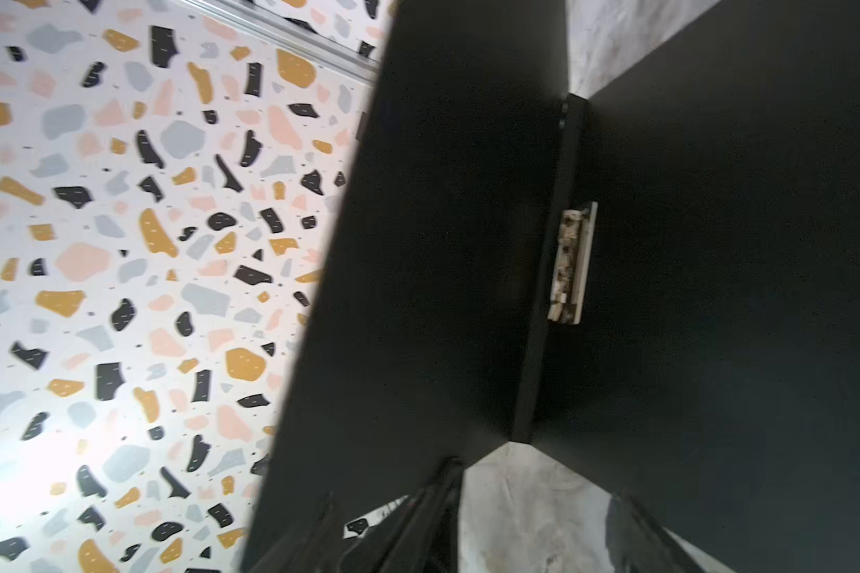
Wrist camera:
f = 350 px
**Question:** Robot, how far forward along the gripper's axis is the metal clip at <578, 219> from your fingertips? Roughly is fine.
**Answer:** Looks like 25 cm.

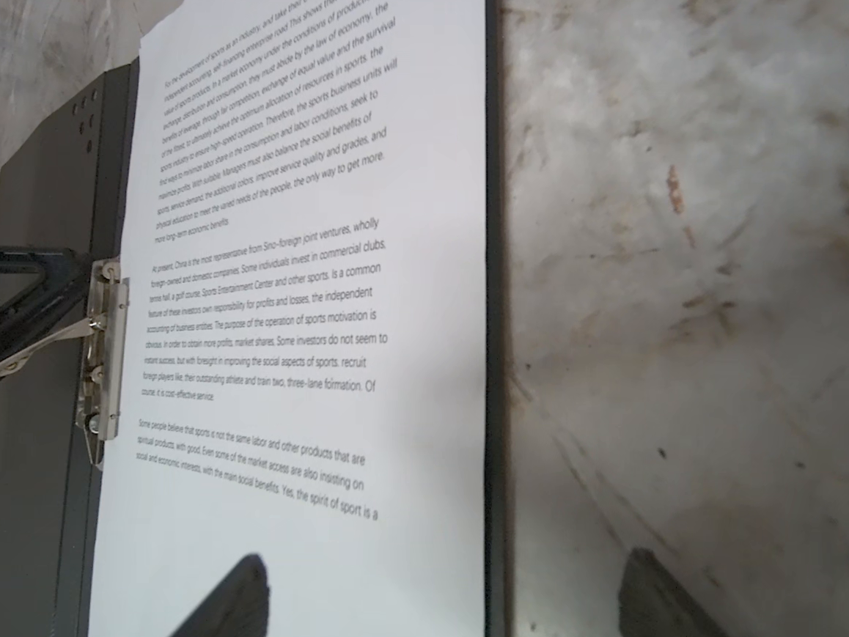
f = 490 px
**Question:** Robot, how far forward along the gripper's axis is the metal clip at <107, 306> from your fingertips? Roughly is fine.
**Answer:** Looks like 16 cm.

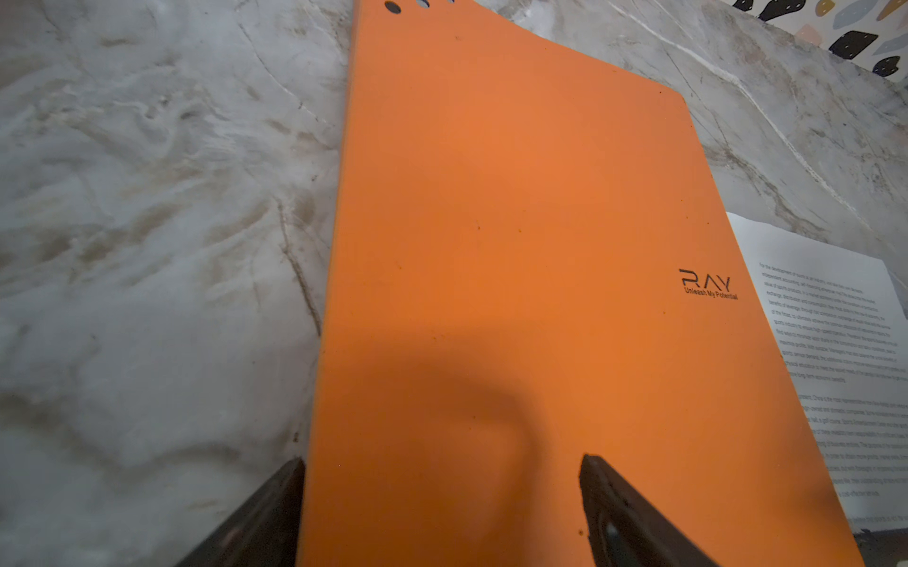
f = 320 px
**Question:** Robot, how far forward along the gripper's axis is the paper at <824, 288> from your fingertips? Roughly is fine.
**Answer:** Looks like 15 cm.

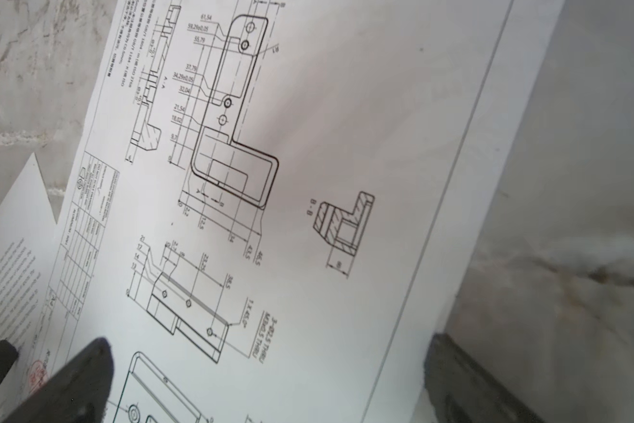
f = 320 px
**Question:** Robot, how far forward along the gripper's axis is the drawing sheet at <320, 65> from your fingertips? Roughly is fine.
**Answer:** Looks like 7 cm.

